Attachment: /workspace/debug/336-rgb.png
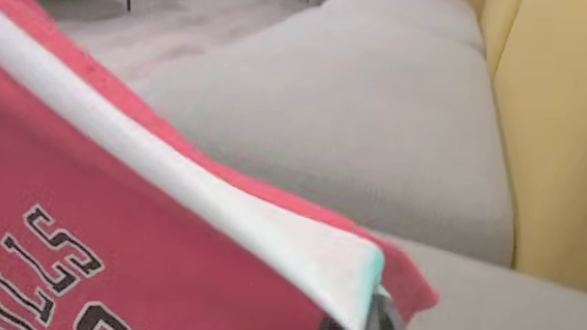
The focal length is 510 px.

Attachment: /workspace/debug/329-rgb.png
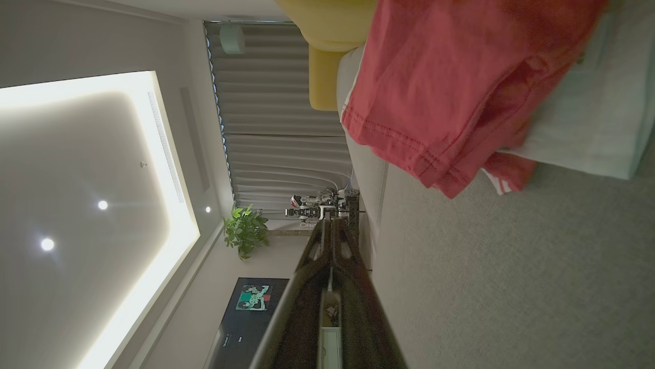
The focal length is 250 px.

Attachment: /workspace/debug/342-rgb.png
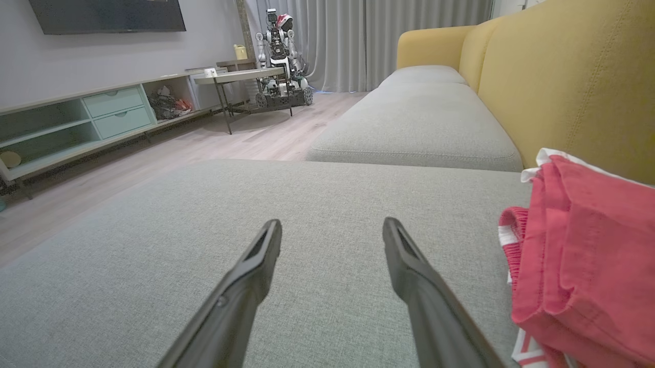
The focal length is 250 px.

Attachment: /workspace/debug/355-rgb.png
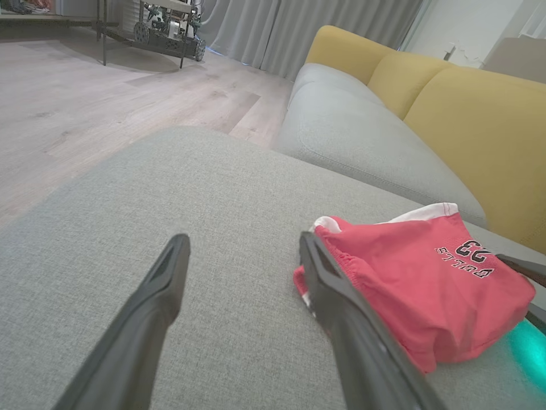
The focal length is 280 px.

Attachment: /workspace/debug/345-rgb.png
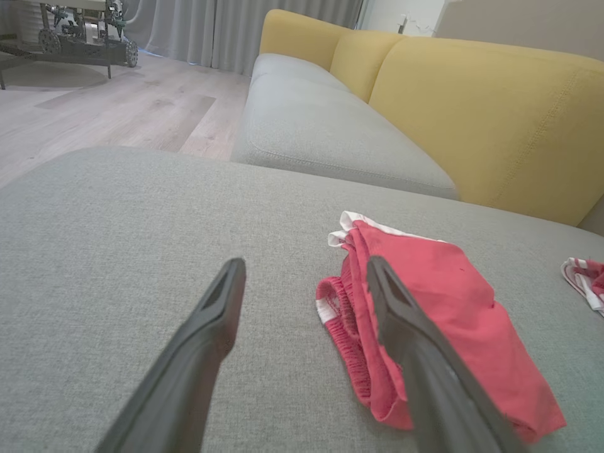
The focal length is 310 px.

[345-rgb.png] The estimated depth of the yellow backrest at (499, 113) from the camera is 70.9cm.
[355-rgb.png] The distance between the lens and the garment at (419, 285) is 25.0cm.
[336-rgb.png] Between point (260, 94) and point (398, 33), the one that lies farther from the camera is point (398, 33).
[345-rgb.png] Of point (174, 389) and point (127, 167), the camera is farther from point (127, 167).
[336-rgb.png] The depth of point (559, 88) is 67.2cm.
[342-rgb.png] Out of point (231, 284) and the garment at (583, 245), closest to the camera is point (231, 284).
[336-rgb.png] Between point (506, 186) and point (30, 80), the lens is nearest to point (30, 80).
